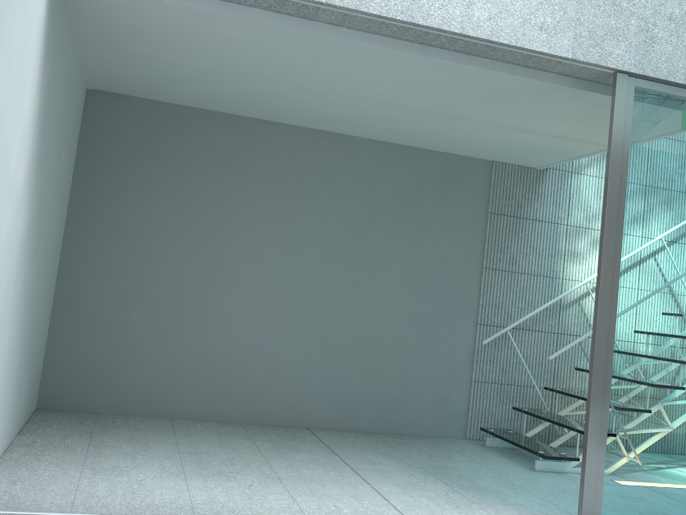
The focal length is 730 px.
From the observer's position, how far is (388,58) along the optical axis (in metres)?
3.34

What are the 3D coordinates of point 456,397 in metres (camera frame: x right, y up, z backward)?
(0.80, -0.98, -5.18)

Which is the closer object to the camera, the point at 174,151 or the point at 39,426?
the point at 39,426

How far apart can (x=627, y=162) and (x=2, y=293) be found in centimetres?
268

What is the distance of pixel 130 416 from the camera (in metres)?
4.55

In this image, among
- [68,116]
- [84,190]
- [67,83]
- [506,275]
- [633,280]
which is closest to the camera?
[633,280]

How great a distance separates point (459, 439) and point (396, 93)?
256cm

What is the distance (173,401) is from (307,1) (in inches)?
110

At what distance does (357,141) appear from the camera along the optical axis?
502cm

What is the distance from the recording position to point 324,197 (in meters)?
4.95

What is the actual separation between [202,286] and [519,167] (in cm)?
245

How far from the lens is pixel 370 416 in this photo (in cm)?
501

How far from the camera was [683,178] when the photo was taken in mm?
3375

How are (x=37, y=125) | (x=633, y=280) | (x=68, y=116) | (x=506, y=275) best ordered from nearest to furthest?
(x=37, y=125) → (x=633, y=280) → (x=68, y=116) → (x=506, y=275)

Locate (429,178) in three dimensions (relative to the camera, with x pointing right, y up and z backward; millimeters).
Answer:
(619, 565, -5162)

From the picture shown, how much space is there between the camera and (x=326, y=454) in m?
4.13

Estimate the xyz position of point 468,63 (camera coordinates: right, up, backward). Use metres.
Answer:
(0.57, 0.89, -3.29)

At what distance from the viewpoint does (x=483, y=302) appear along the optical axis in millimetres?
5242

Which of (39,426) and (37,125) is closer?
(37,125)

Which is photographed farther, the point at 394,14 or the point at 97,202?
the point at 97,202

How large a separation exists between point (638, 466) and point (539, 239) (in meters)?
2.37

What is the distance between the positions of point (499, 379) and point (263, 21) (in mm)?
3253

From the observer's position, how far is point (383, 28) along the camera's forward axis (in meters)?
3.08
